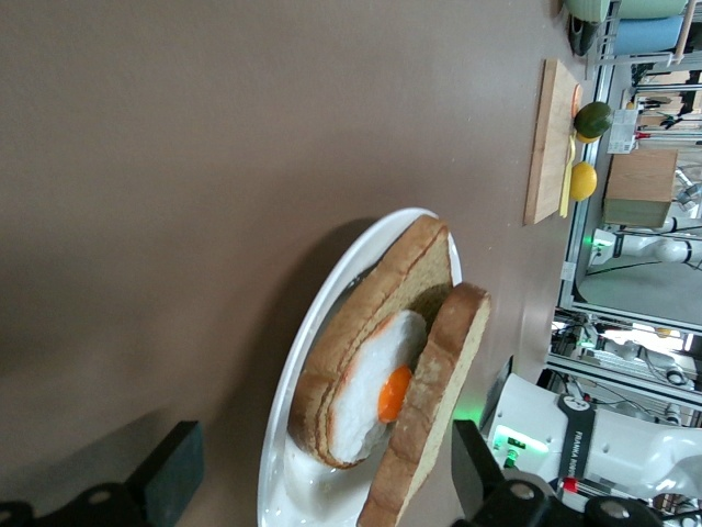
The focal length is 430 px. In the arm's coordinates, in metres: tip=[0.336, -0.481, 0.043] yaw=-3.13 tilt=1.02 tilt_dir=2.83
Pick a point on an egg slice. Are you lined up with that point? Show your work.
Egg slice: pixel (396, 343)
Where the gripper would land if lowered vertically: (239, 388)
Offset right in the picture: about 0.079 m
Offset up in the picture: about -0.006 m, after correcting for the viewing angle (in raw pixels, the point is above the landing spot)
Picture right, in the arm's axes = (cos(yaw), sin(yaw)) = (cos(-3.13), sin(-3.13)) = (-1.000, -0.012)
Picture up, in the arm's axes = (-sin(yaw), cos(yaw)) = (0.012, -1.000)
Move = offset right * picture right + offset up * picture up = 0.079 * (-1.000, -0.012) + (-0.006) * (0.012, -1.000) = (-0.079, 0.005) m
Target = tip + move = (0.336, -0.481) + (-0.079, 0.005) = (0.257, -0.476) m
Length of the move = sqrt((-0.079)^2 + 0.005^2) = 0.079 m
Lined up (within 0.02 m)? 0.079 >= 0.02, so no
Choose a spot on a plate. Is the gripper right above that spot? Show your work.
Plate: pixel (301, 491)
Where the gripper would land if lowered vertically: (239, 388)
Offset right in the picture: about 0.024 m
Offset up in the picture: about -0.078 m
Picture right, in the arm's axes = (cos(yaw), sin(yaw)) = (cos(-3.13), sin(-3.13)) = (-1.000, -0.012)
Picture up, in the arm's axes = (-sin(yaw), cos(yaw)) = (0.012, -1.000)
Move = offset right * picture right + offset up * picture up = 0.024 * (-1.000, -0.012) + (-0.078) * (0.012, -1.000) = (-0.025, 0.078) m
Target = tip + move = (0.336, -0.481) + (-0.025, 0.078) = (0.311, -0.403) m
Length of the move = sqrt((-0.025)^2 + 0.078^2) = 0.082 m
Lined up (within 0.02 m)? 0.082 >= 0.02, so no
